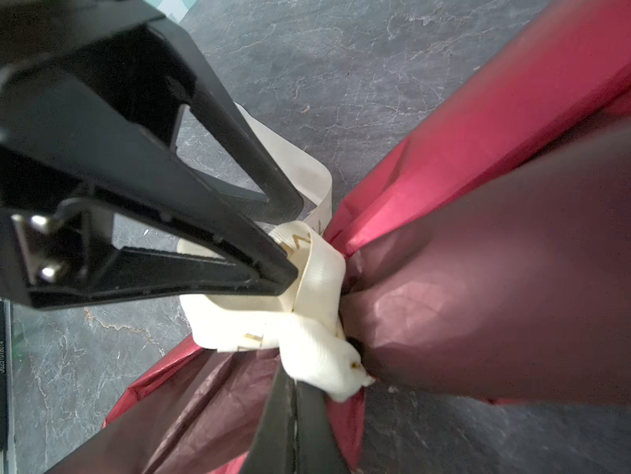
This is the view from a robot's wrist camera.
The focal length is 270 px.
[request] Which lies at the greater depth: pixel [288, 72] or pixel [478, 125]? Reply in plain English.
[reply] As for pixel [288, 72] and pixel [478, 125], the farther away is pixel [288, 72].
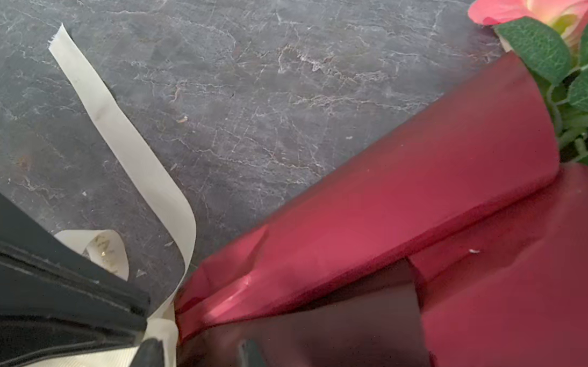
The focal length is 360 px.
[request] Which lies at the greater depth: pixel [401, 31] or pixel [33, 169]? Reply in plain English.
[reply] As for pixel [401, 31] and pixel [33, 169], the farther away is pixel [401, 31].
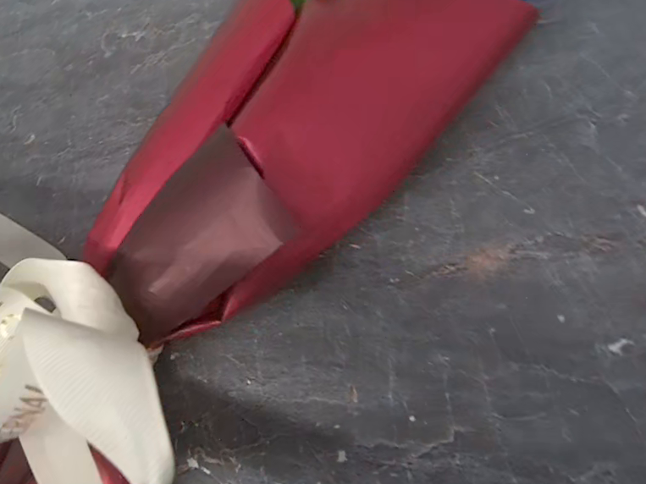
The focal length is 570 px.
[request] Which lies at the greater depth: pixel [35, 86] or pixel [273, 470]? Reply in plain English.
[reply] As for pixel [35, 86] and pixel [273, 470], the farther away is pixel [35, 86].
